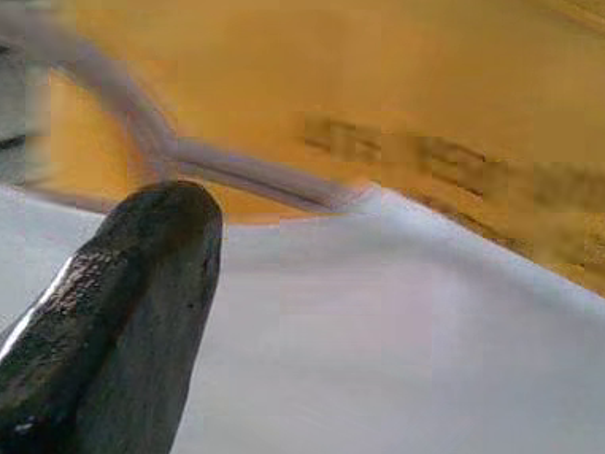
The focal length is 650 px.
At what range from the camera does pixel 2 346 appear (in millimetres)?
68

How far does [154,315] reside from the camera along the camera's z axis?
0.076 metres

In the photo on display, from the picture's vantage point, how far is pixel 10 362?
0.065 meters

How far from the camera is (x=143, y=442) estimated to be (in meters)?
0.076

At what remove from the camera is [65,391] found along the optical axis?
0.062m

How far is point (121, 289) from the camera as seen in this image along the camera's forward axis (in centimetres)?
7.2

